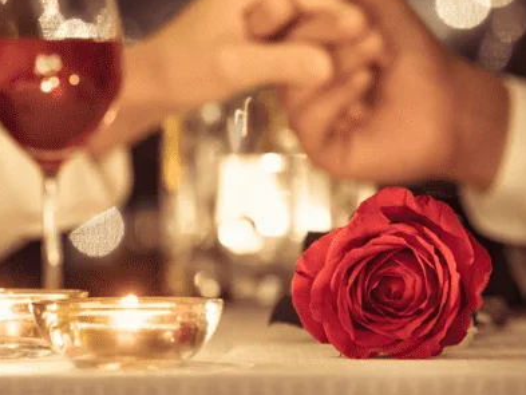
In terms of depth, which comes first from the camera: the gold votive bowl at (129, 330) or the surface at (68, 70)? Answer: That would be the gold votive bowl at (129, 330).
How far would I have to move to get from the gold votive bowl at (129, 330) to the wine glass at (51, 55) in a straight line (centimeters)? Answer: I'd say 29.2 cm.
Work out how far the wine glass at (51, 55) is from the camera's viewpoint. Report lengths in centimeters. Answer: I'd estimate 130.1 cm.
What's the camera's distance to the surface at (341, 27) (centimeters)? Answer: That's 163.1 cm.
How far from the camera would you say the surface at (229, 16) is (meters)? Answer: About 1.693 m.
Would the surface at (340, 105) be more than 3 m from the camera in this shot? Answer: No
